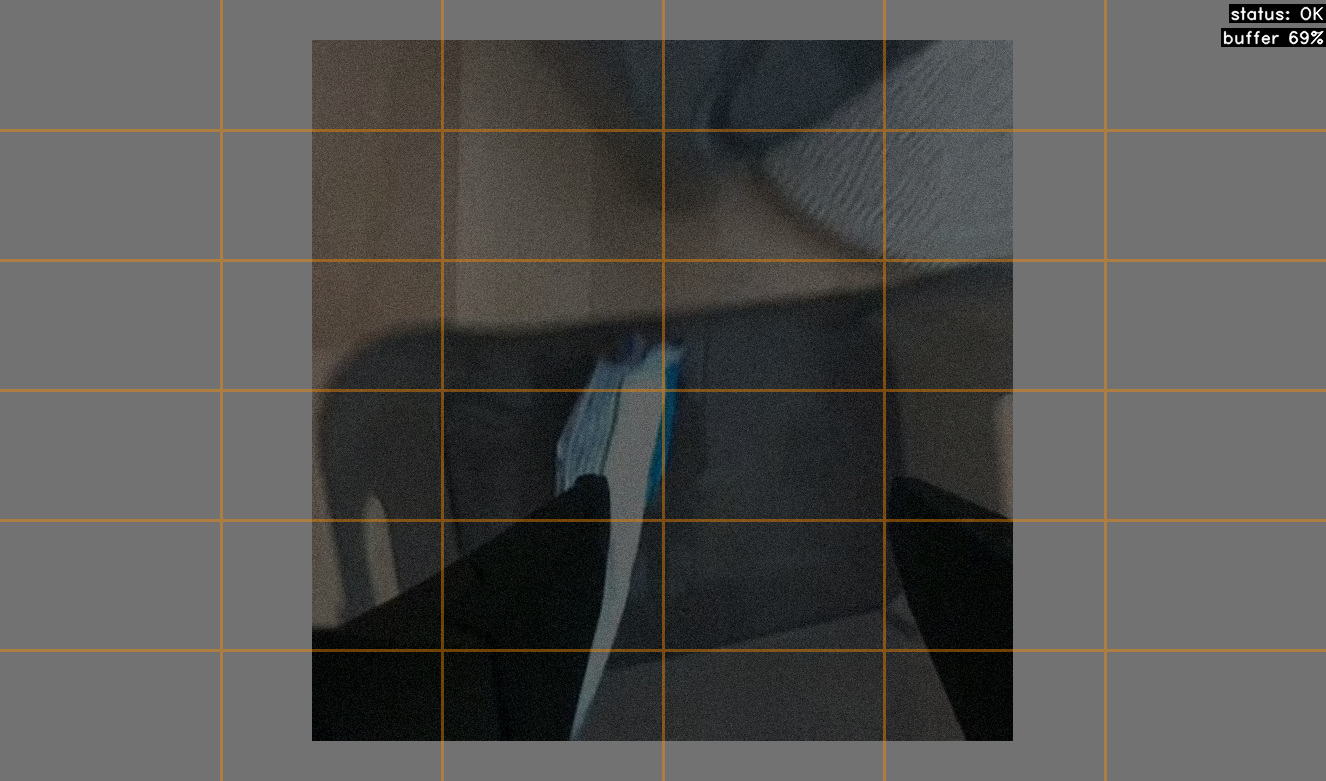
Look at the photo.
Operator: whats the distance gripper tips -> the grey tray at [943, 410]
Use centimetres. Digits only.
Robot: 14.7
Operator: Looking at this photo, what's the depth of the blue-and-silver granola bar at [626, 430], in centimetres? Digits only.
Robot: 20.2
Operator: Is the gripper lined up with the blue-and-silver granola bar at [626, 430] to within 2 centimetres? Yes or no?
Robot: no
